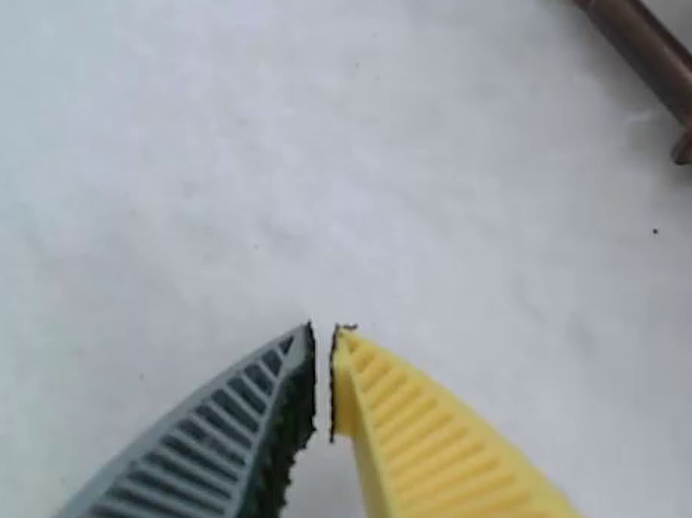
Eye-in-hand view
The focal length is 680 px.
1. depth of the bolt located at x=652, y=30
15.1 cm.
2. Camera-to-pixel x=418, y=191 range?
17.7 cm.
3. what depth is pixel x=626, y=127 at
15.9 cm.
